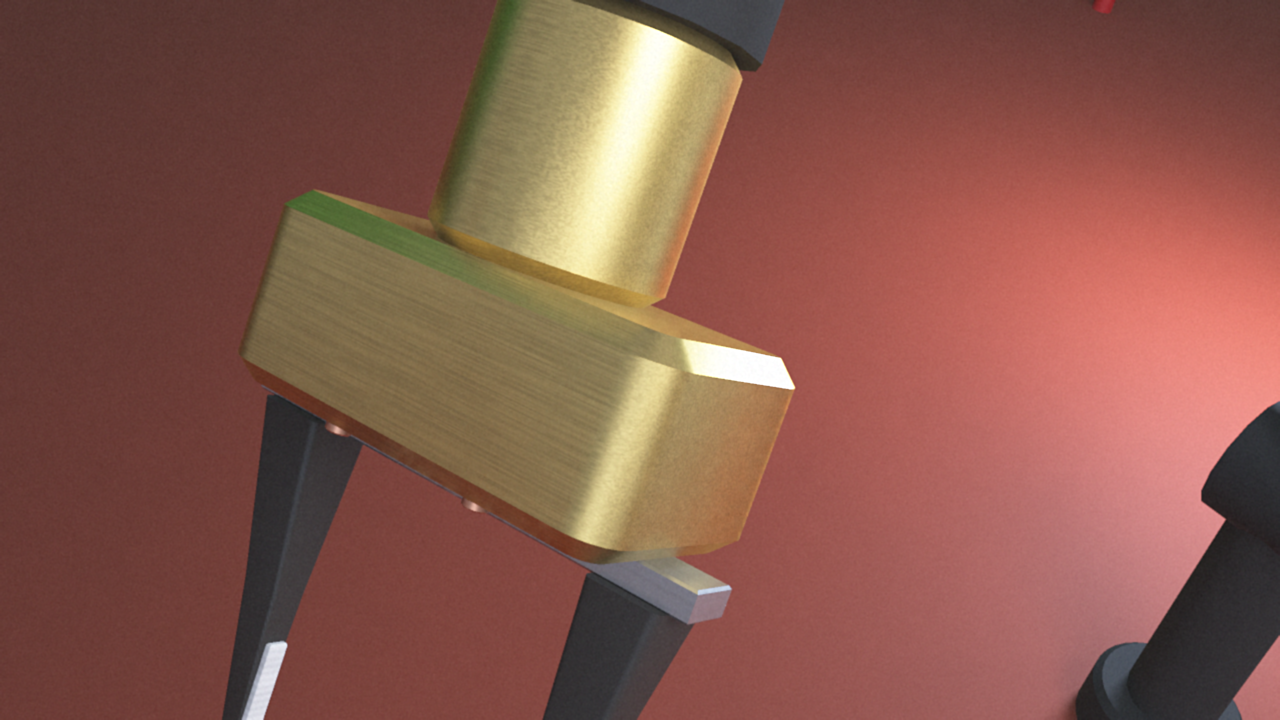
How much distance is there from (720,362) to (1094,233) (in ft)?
3.621

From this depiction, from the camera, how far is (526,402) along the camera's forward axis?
18.8 centimetres

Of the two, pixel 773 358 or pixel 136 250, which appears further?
pixel 136 250

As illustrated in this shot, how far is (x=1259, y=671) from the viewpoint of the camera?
0.767 metres

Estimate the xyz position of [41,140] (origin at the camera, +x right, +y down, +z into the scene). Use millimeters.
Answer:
(-508, -186, 1032)

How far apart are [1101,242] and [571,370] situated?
1109 millimetres

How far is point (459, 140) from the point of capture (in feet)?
0.679

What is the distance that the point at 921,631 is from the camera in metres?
0.749

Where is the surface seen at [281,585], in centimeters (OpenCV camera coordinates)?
(-7.2, 4.5, 24.4)

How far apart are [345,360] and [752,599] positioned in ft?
1.875

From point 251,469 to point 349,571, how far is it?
0.350 feet

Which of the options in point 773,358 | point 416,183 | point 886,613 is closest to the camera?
point 773,358

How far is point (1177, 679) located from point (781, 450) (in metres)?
0.302

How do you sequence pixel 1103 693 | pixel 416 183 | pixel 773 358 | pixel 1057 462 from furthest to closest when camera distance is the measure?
pixel 416 183 → pixel 1057 462 → pixel 1103 693 → pixel 773 358

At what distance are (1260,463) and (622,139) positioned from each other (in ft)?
1.620

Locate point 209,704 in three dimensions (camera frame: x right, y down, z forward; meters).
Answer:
(-0.224, 0.179, 0.631)

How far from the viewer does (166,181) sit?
3.322 feet

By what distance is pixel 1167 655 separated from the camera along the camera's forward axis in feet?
2.155

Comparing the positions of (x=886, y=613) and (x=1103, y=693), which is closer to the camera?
(x=1103, y=693)

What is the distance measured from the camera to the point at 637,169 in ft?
0.651

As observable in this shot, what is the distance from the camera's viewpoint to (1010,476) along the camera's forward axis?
88.1 cm

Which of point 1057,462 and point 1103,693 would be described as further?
point 1057,462

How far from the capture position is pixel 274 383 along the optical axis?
22.0cm
